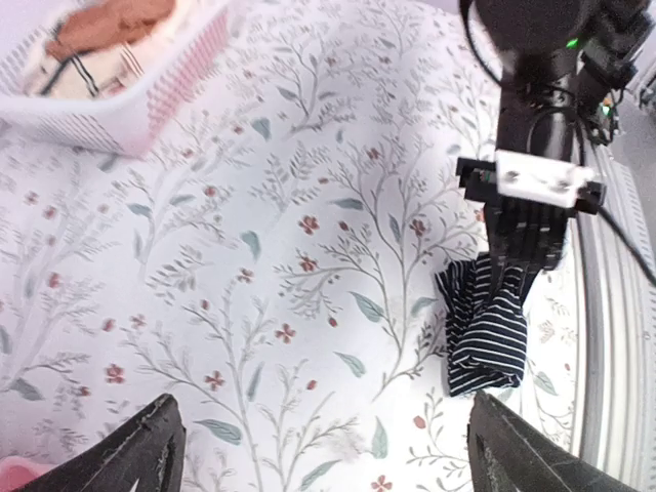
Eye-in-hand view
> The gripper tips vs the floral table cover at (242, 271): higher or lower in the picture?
lower
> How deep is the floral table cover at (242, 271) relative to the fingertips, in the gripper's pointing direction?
16.7 cm
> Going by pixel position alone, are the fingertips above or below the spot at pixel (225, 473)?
above
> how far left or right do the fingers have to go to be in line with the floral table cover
6.5 cm to the left
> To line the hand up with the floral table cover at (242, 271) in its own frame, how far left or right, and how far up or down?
6.5 cm to the left; 4.8 cm down
